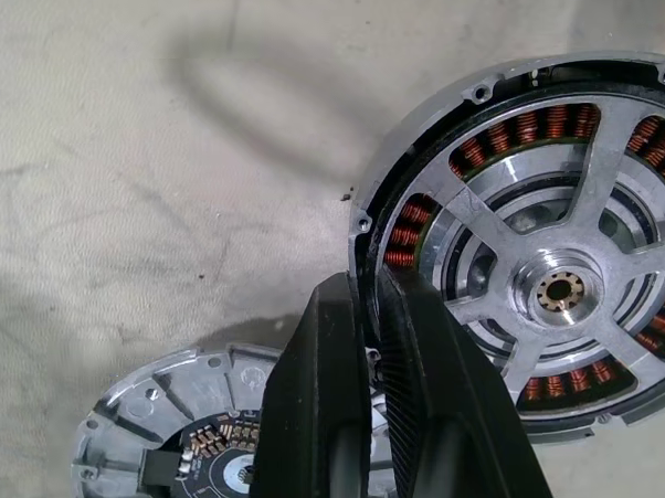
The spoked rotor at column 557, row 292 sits 0.100 m from the camera.
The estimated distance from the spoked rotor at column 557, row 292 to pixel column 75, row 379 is 0.131 m.
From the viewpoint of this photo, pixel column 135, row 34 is 0.101 m away.
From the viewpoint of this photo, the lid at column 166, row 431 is 0.123 m away.
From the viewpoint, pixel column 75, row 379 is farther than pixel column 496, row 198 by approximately 0.024 m.
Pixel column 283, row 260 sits 0.121 m from the camera.
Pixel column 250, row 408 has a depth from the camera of 0.119 m.
